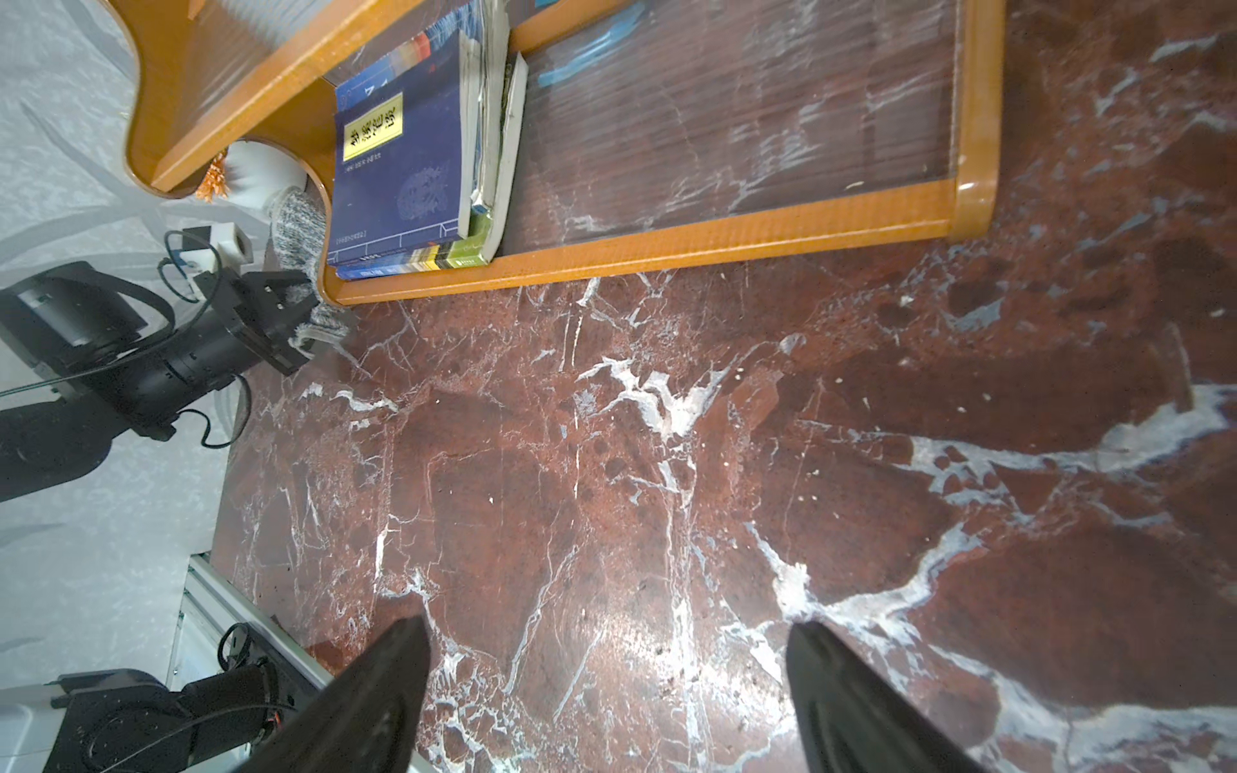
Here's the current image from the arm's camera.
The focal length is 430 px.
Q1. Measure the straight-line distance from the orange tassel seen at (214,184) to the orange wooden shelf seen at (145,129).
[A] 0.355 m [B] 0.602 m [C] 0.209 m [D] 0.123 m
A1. [C] 0.209 m

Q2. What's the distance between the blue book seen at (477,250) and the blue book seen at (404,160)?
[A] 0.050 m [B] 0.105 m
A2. [B] 0.105 m

